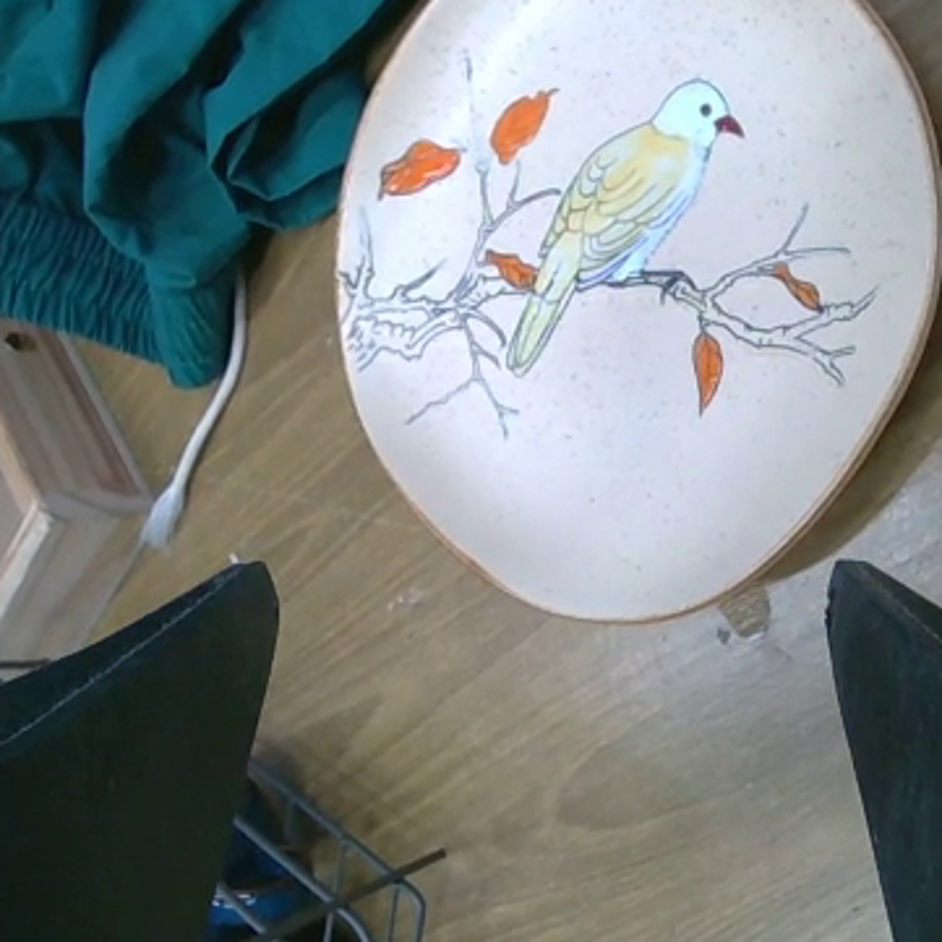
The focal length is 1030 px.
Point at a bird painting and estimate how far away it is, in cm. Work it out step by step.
Pixel: (624, 199)
Edge pixels: (515, 374), (706, 81)
Size in pixels = √((706 − 515)² + (374 − 81)²) = 350 px
Actual size ≈ 10.4 cm
Depth = focal length × actual size / size in pixels = 1030 × 10.4 / 350 = 30.6 cm
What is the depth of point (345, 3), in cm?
33.6
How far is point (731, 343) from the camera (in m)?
0.28
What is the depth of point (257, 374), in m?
0.42
